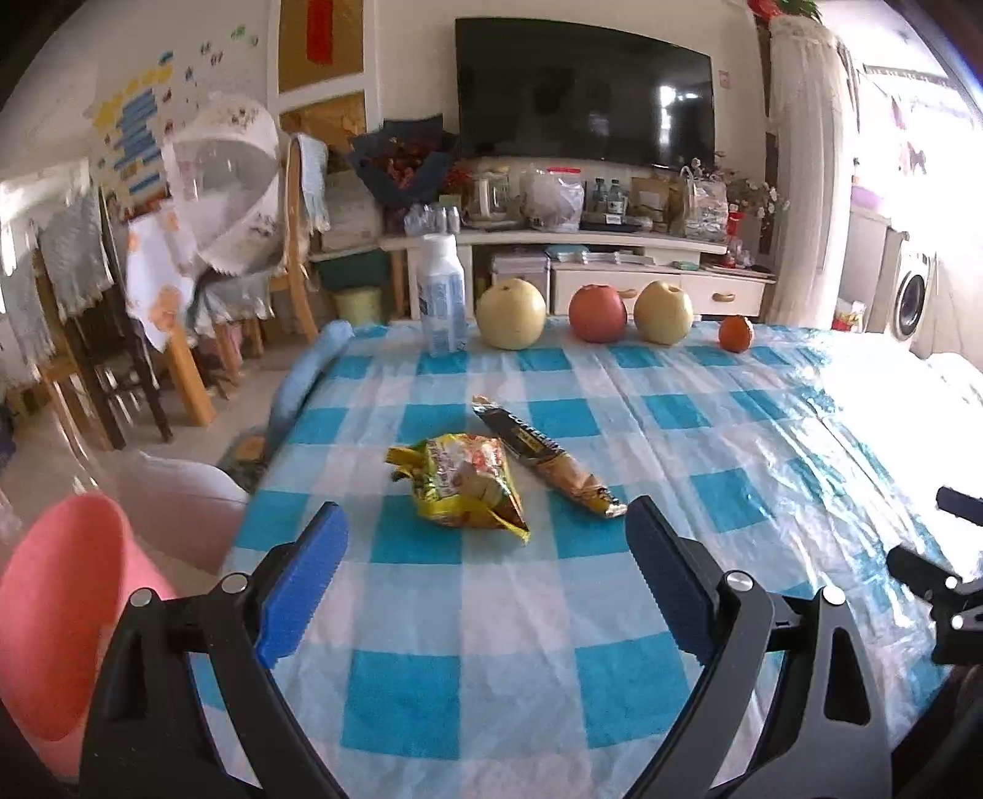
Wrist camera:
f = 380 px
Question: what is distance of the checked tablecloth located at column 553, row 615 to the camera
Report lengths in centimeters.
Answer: 17.2 cm

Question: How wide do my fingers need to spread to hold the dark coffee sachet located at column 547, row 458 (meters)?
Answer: 0.027 m

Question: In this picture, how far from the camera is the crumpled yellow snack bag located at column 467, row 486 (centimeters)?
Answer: 21.3 cm

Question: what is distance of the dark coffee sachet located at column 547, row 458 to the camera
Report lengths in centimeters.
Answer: 26.3 cm

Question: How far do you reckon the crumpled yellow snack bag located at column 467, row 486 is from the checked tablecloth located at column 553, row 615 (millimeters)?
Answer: 88 mm

